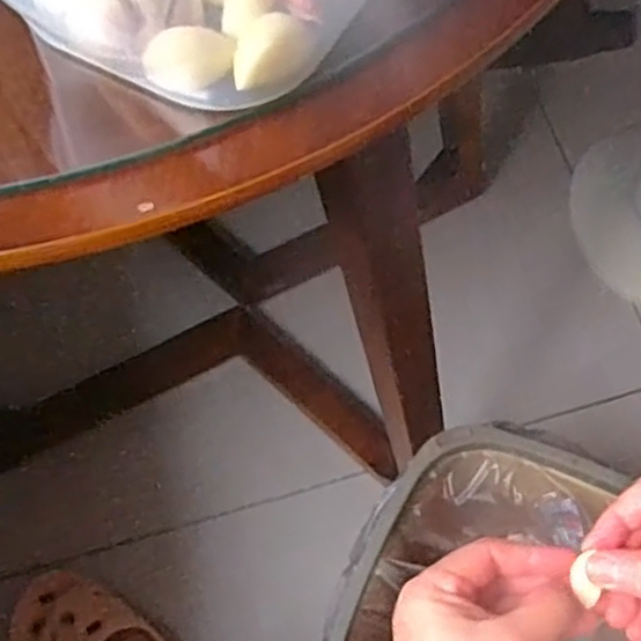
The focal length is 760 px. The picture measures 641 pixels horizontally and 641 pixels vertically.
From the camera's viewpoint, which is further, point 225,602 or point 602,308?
point 602,308

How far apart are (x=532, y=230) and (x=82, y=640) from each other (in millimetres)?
661

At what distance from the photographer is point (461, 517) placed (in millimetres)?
563

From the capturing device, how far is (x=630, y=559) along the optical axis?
0.992 ft

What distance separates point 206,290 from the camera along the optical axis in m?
0.949

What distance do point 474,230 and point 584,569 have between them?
64.0 centimetres

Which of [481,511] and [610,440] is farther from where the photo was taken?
[610,440]

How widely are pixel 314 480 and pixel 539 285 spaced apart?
35.2 cm

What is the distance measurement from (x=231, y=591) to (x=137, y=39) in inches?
25.60

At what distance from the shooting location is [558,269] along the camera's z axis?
90.0 centimetres

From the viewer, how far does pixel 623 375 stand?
0.846 metres

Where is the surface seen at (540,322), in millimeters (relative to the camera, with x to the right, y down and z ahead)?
(260, 3, 884)

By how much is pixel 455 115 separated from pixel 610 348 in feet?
1.044

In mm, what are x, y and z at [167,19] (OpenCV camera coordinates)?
(-45, -89, 248)

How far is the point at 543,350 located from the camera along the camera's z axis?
2.879 ft

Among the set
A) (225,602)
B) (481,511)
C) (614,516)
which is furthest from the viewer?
(225,602)

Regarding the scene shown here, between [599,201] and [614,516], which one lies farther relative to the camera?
[599,201]

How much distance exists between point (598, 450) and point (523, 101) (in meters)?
0.437

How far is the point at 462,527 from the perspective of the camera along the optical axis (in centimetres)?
56.6

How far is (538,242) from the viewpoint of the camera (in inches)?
35.90

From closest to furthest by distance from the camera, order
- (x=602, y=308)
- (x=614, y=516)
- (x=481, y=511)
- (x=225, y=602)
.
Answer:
(x=614, y=516), (x=481, y=511), (x=225, y=602), (x=602, y=308)

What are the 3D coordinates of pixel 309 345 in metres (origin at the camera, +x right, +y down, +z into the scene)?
(-0.010, 0.030, 0.853)

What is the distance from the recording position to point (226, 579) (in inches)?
30.84
